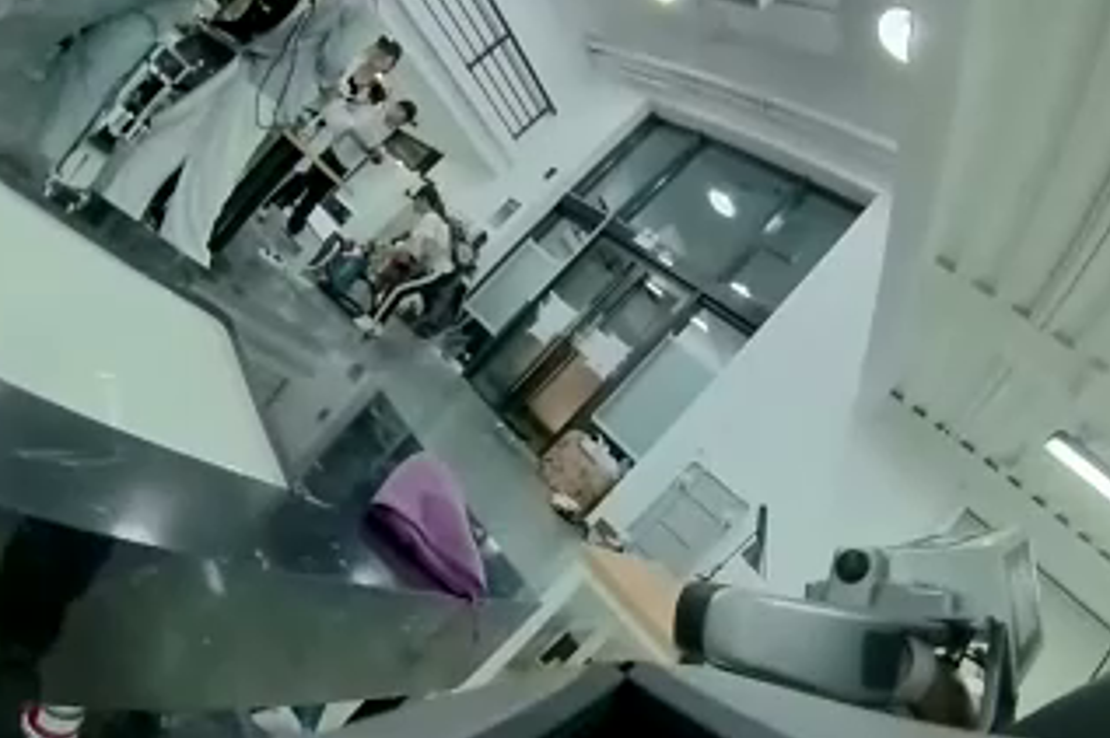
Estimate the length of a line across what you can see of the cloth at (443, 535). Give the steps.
Real span ≈ 12.5 cm
Edges: (386, 478), (485, 577)
Span in the image = √((485 − 386)² + (577 − 478)²) = 140 px
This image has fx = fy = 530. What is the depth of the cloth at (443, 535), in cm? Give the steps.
Distance = focal length × real span / span in the image = 530 × 12.5 / 140 = 47.3 cm
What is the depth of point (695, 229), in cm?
557.7
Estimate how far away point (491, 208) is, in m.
6.120
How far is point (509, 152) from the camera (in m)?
6.323
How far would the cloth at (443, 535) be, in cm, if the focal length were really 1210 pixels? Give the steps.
Distance = focal length × real span / span in the image = 1210 × 12.5 / 140 = 108.0 cm
